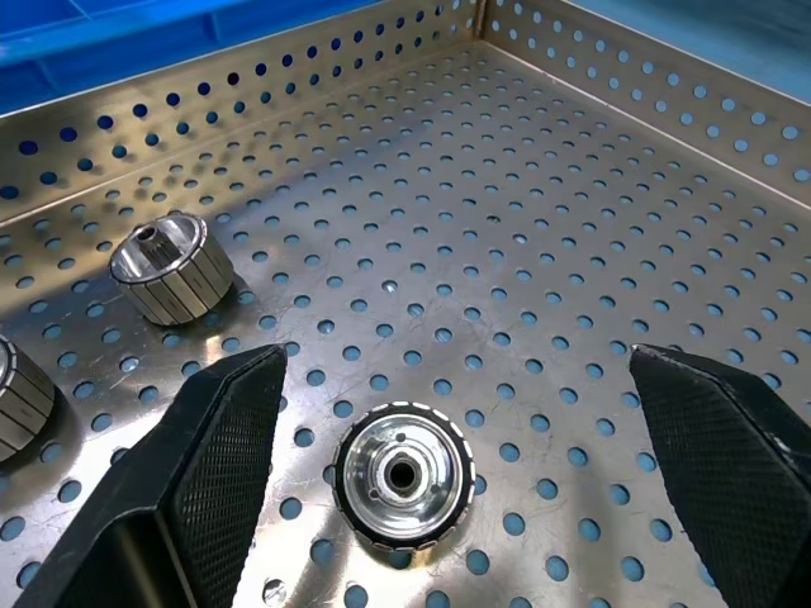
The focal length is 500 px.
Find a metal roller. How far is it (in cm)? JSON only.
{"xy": [170, 266], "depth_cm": 16.3}
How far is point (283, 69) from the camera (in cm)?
25.4
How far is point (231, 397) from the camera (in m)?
0.075
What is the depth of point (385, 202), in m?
0.228
